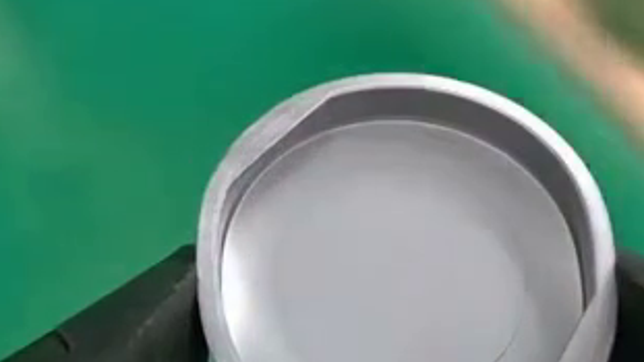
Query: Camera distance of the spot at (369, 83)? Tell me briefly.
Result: It's roughly 10.8 cm from the lens.
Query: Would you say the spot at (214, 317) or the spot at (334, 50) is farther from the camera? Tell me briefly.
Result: That's the spot at (334, 50).
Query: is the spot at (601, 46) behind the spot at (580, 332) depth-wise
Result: Yep.
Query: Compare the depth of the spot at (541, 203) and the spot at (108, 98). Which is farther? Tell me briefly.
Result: The spot at (108, 98), I'd say.
